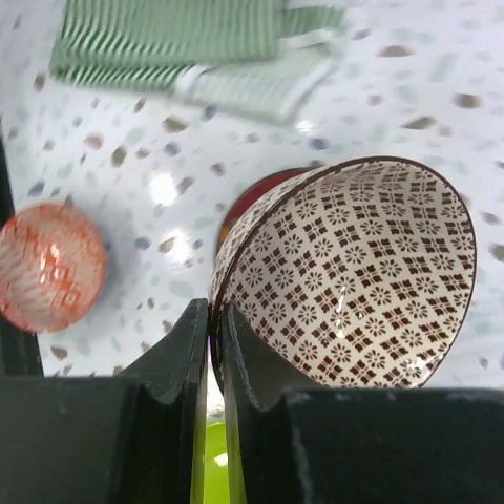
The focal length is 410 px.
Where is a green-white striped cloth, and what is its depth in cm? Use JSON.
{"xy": [245, 57], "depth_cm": 39.8}
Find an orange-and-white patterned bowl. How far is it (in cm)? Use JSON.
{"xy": [48, 256], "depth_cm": 38.8}
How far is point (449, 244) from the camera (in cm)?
17.5
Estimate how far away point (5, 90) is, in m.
0.47
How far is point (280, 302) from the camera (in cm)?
18.5
